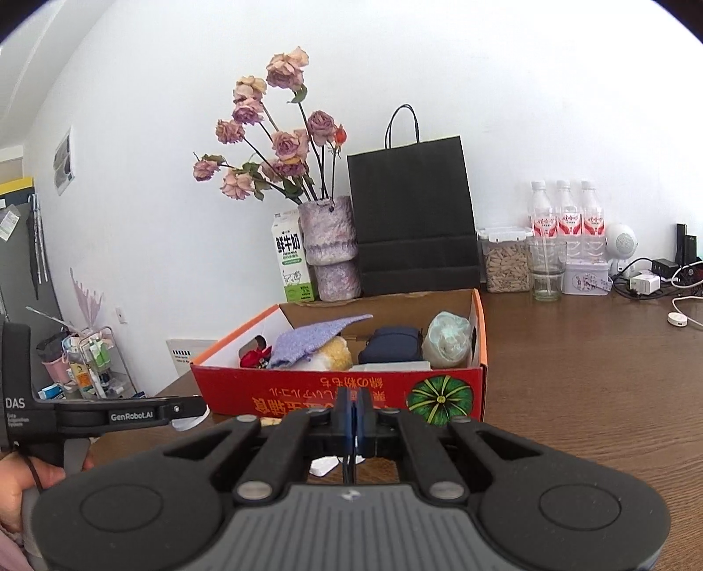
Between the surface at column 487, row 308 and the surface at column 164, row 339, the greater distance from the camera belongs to the surface at column 164, row 339.
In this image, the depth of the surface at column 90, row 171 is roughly 114.5 cm.
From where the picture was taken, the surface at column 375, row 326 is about 51.4 cm away.
